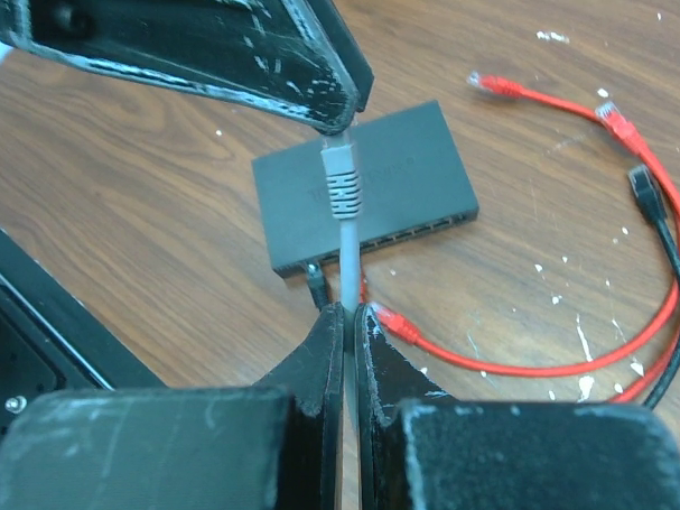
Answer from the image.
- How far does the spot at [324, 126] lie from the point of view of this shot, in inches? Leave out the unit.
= 4.7
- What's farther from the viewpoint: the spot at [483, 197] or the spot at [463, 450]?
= spot at [483, 197]
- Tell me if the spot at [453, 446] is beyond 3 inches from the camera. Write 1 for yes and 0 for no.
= 0
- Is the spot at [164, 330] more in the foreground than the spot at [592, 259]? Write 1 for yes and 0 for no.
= 0
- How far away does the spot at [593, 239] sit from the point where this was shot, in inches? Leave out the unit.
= 12.3
